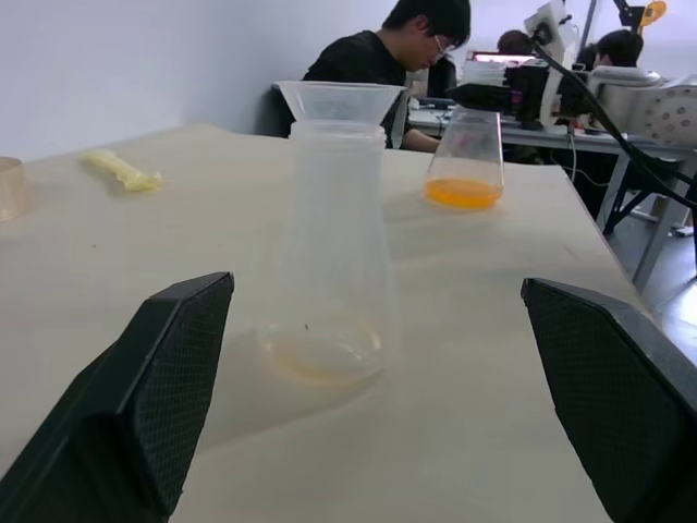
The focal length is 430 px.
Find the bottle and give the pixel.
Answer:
(323, 250)

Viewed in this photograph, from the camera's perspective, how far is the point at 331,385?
220 mm

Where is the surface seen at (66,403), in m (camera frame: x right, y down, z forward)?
(-0.039, 0.019, 0.058)

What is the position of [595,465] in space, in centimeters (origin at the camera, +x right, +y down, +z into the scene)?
(4.3, 3.5, 7.3)

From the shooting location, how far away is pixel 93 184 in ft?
1.75

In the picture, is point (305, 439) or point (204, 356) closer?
point (204, 356)

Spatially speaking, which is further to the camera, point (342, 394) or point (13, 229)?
point (13, 229)

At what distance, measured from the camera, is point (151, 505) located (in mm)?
63

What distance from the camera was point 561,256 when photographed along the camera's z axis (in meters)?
0.41

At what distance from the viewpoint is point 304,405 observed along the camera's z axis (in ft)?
0.68

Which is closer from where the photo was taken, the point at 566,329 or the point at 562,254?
the point at 566,329

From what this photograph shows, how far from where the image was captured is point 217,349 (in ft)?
0.29

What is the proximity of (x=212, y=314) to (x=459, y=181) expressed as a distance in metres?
0.43

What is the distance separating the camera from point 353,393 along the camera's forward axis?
216 mm

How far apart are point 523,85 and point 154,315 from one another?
439 millimetres

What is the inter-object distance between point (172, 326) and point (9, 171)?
492mm

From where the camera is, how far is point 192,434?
0.241 ft

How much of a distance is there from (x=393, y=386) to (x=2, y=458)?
0.17m
